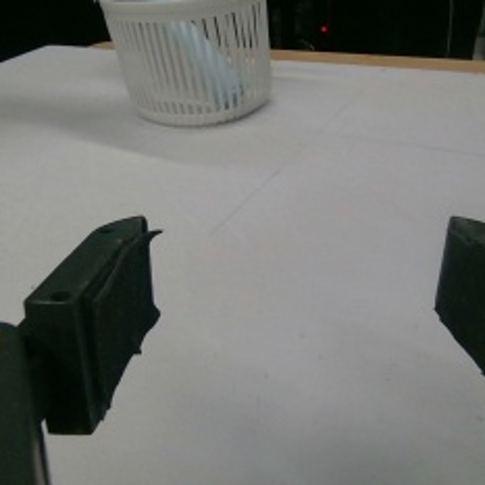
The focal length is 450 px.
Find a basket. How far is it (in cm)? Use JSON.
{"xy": [190, 42], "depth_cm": 31.3}
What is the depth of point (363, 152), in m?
0.297
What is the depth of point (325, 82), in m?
0.413
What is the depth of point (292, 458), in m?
0.144
